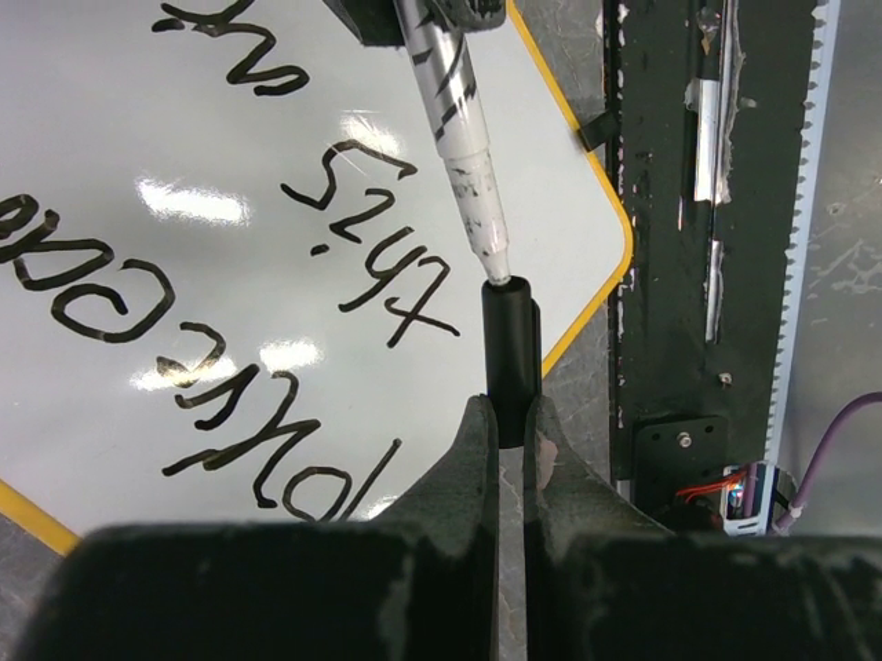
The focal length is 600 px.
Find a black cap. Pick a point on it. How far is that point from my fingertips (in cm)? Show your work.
Where the fingertips would meet: at (514, 407), depth ~ 14.9 cm
Black cap: at (510, 338), depth ~ 13.1 cm
Ahead = object depth - fingertip depth = 13.1 - 14.9 = -1.8 cm
Right of the fingertips ~ -0.1 cm
Down from the fingertips ~ -1.7 cm
Total distance = sqrt(ahead**2 + right**2 + down**2) = sqrt((-1.8)**2 + (-0.1)**2 + (-1.7)**2) = 2.5 cm
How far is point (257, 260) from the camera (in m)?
0.21
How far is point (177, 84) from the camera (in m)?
0.19
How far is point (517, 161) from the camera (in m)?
0.29
